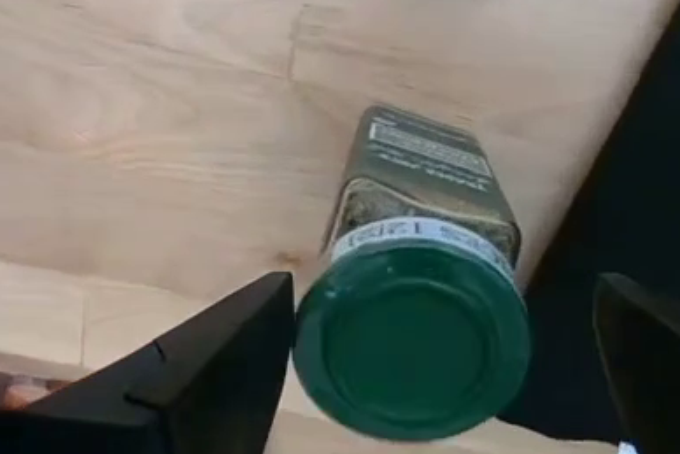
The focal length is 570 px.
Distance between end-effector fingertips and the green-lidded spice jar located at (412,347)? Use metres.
0.013
